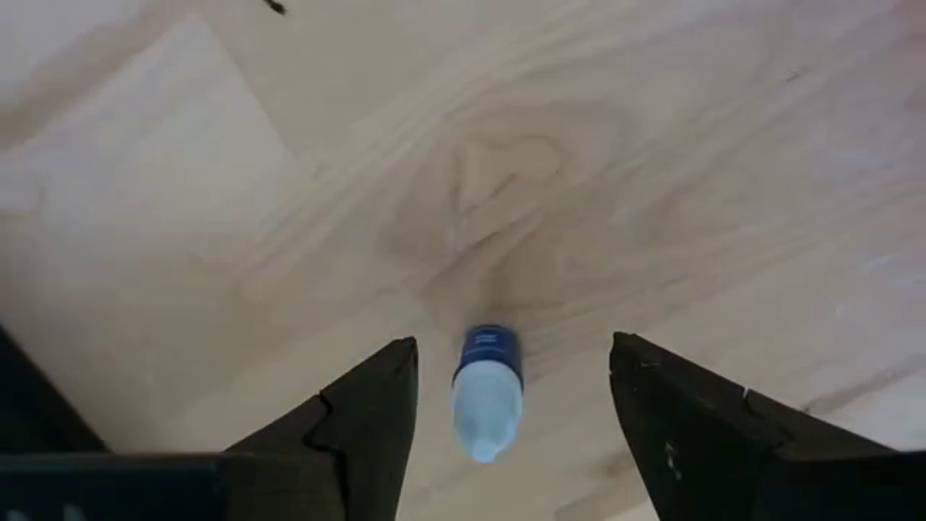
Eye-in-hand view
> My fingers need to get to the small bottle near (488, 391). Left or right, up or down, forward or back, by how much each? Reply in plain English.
0.5 cm to the left, 1.5 cm down and 0.3 cm forward in the hand's frame.
